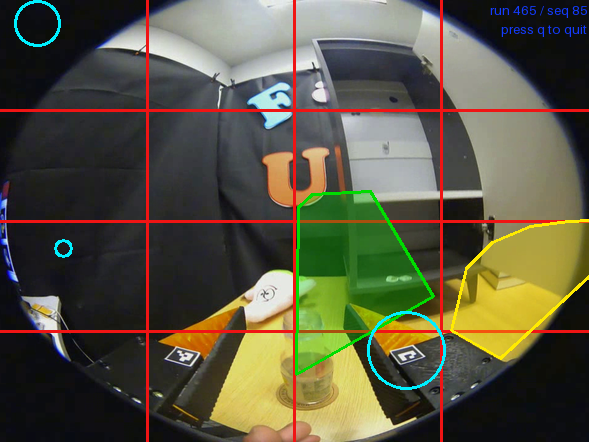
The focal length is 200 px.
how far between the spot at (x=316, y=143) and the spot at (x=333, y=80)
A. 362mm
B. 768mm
A
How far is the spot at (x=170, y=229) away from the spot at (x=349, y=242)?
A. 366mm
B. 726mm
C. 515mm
B
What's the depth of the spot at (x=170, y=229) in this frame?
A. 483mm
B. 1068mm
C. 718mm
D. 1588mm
C
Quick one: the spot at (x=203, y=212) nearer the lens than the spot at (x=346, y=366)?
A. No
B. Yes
A
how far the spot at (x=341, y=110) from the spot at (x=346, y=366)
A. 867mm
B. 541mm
A
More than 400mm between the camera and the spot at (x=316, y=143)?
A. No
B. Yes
B
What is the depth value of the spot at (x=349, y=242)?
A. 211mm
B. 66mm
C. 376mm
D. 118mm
C
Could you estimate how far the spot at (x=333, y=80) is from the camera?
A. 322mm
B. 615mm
B
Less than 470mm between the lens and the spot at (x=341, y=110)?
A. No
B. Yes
A
